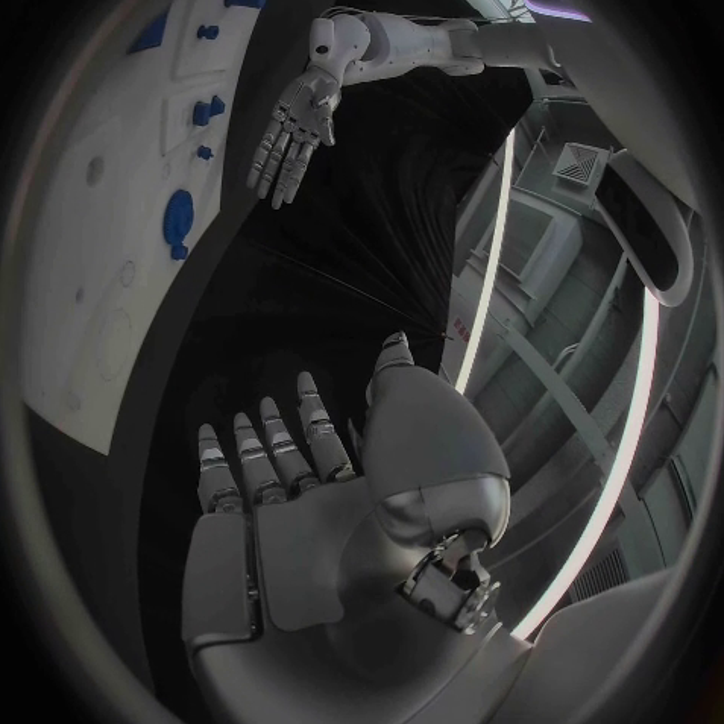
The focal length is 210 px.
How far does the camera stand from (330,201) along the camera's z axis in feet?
2.491

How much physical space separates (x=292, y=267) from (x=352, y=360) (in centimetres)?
42.5

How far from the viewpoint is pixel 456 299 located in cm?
263.3

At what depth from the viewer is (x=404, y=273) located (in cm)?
107.4

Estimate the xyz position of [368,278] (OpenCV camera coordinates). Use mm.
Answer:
(30, -328, 974)

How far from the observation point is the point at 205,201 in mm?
247

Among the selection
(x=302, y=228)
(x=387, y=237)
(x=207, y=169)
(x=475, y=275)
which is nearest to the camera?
(x=207, y=169)

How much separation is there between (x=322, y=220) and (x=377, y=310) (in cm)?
43.7

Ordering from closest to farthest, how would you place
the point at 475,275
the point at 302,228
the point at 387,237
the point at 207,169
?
the point at 207,169 → the point at 302,228 → the point at 387,237 → the point at 475,275

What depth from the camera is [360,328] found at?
0.980m

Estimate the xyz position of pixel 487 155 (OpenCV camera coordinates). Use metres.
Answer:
(0.821, -1.065, 0.919)

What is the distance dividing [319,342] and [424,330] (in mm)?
659

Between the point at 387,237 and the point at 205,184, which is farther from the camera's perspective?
the point at 387,237

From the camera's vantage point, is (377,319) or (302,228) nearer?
(302,228)

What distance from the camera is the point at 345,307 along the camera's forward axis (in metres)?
0.928

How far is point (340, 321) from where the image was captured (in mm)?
922

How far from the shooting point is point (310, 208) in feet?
2.392

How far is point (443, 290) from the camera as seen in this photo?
1.301 meters

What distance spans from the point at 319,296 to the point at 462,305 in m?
2.351

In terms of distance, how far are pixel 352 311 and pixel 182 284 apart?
738 millimetres

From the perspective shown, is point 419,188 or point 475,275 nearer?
point 419,188

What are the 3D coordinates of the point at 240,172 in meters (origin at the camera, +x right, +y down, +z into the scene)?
(-0.272, -0.344, 0.337)

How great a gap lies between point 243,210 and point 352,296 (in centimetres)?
57.0
